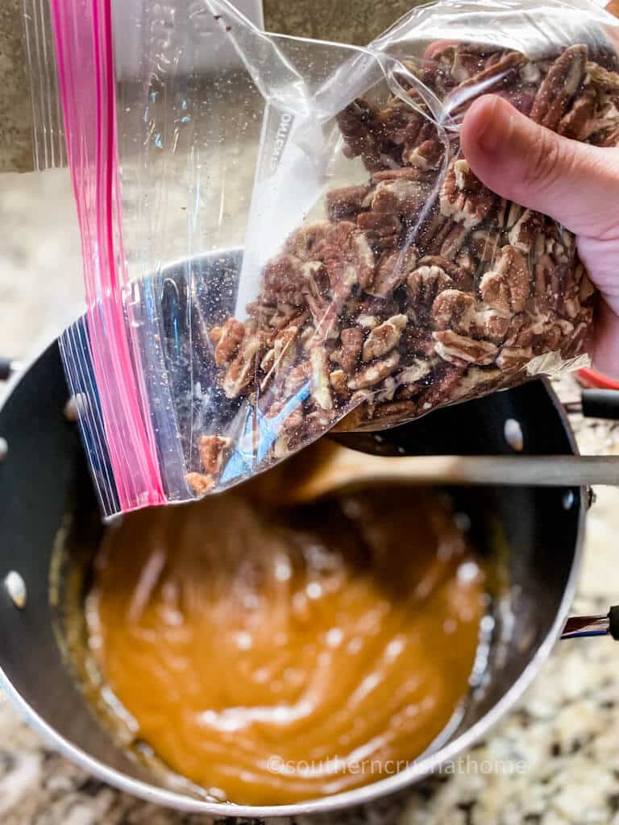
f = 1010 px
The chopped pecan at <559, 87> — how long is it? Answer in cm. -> About 3.0 centimetres.
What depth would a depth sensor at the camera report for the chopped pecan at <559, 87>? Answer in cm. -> About 34.0 centimetres.
